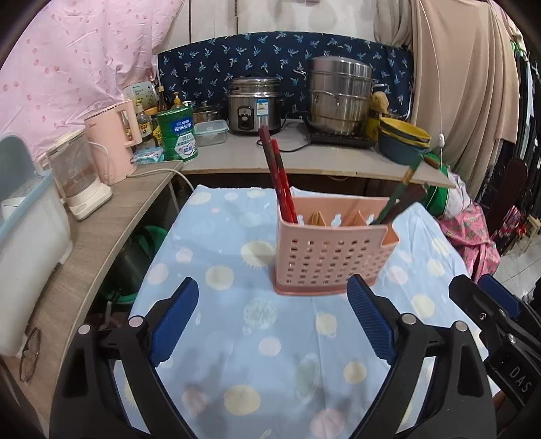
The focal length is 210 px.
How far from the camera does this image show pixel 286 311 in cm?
29.2

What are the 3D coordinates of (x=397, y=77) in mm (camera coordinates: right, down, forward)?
(662, -745, 751)

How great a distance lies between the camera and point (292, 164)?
0.628 meters

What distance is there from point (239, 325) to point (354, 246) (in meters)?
0.194

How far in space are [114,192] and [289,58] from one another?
0.980m

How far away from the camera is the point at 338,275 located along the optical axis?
11.53 inches

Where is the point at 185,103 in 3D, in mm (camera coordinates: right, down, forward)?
(-466, -630, 933)

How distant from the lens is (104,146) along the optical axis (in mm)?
436

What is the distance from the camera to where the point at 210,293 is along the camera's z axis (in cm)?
30.8

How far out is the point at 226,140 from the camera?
2.701 feet

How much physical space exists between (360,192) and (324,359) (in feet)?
2.293

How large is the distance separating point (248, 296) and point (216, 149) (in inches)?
23.68

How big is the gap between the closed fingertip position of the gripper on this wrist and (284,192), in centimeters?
14.5

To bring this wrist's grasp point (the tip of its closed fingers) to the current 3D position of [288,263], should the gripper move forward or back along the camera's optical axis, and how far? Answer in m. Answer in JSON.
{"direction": "forward", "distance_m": 0.140}

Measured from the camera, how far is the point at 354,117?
0.696 meters

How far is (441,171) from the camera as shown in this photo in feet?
2.254

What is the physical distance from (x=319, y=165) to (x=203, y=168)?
1.203ft

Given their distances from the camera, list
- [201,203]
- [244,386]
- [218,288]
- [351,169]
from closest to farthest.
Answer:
[244,386] → [218,288] → [201,203] → [351,169]

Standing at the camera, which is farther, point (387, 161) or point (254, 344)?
point (387, 161)

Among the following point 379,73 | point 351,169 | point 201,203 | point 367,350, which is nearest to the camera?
point 367,350

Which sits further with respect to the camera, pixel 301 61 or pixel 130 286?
pixel 301 61

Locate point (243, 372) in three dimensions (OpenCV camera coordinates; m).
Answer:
(-0.036, 0.201, 0.218)

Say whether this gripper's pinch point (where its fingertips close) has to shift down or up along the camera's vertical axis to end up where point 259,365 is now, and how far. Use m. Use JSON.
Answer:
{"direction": "down", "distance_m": 0.160}

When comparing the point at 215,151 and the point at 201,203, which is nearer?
the point at 201,203

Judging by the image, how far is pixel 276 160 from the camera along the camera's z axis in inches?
9.72

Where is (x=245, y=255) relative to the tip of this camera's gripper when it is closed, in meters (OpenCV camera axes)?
(-0.046, 0.030, 0.242)

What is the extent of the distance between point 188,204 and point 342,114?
2.064 ft
